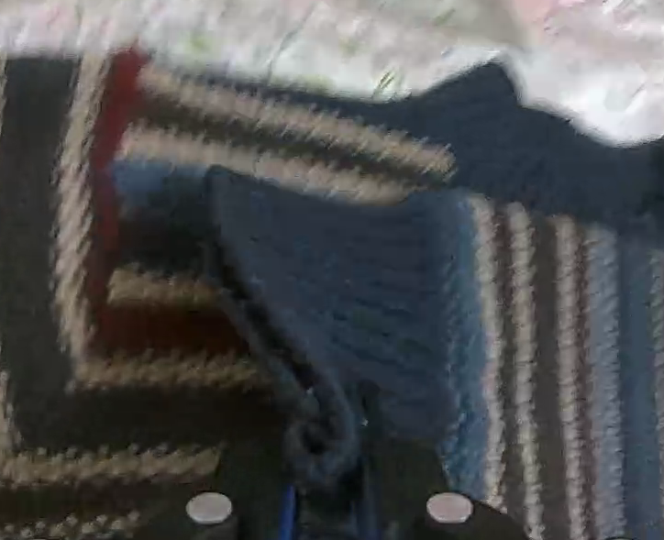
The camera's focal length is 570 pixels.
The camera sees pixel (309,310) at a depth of 15 cm.
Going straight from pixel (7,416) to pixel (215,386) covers 5 cm.
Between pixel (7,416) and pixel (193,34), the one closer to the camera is pixel (7,416).
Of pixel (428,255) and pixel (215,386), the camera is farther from pixel (428,255).
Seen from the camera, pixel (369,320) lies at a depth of 16 cm.
